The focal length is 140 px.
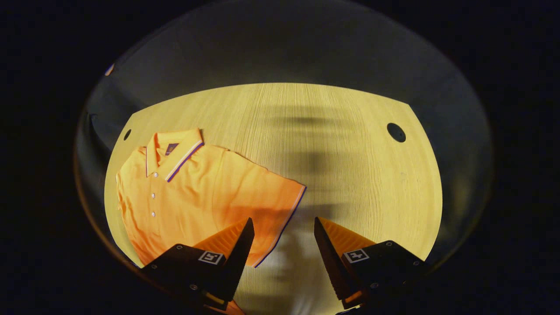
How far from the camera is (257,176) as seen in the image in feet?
0.655

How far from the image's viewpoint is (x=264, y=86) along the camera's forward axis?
0.990 ft

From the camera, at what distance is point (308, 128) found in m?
0.240

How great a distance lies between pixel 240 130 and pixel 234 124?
0.024 meters

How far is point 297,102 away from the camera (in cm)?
27.3

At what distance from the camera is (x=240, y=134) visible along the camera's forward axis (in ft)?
0.782

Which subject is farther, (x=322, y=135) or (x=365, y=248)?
(x=322, y=135)

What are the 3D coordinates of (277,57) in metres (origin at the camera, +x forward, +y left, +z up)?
(0.214, 0.007, 0.239)

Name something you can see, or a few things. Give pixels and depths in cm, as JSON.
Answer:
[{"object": "bench", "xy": [350, 175], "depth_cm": 19.7}]

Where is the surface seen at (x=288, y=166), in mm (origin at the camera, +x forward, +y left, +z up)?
(208, -12, -9)

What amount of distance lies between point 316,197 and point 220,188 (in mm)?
140

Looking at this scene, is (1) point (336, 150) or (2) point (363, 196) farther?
(1) point (336, 150)

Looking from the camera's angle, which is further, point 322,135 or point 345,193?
point 322,135

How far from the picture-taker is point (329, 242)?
0.091 metres

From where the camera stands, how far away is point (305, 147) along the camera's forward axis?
0.730 ft

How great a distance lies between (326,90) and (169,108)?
17.64 inches

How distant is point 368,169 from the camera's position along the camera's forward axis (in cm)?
19.8

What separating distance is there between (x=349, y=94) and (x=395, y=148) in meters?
0.184
